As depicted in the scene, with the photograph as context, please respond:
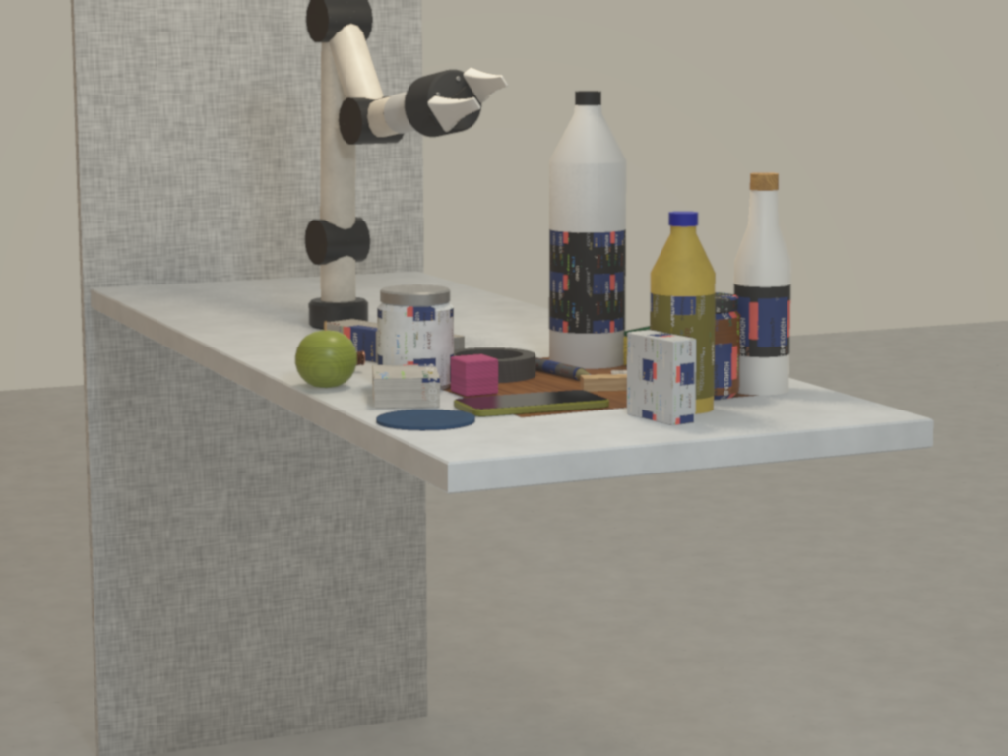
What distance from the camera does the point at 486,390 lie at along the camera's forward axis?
2.292 metres

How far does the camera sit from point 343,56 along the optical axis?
2.702m

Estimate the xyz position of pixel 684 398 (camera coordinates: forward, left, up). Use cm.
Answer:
(212.3, -17.7, -2.0)

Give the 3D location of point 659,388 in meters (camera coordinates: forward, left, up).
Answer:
(2.132, -0.152, -0.010)

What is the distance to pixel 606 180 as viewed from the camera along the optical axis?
95.83 inches

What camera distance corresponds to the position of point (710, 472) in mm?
5439

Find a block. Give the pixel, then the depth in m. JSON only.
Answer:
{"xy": [603, 382], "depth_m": 2.316}

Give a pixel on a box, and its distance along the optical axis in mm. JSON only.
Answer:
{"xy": [406, 386], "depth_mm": 2215}

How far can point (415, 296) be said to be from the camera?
2294 mm

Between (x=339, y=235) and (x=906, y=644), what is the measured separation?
165.2 centimetres

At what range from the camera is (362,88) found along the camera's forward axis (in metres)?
2.692

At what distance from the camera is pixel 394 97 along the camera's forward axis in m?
2.623

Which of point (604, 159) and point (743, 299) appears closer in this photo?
point (743, 299)

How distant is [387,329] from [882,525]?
2.763m

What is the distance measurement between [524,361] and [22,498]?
302.6 centimetres

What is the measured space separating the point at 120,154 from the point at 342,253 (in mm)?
590

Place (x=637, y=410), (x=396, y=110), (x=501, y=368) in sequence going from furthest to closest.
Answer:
(x=396, y=110), (x=501, y=368), (x=637, y=410)

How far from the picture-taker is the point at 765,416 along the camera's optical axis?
2.167 meters

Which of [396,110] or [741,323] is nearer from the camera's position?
[741,323]
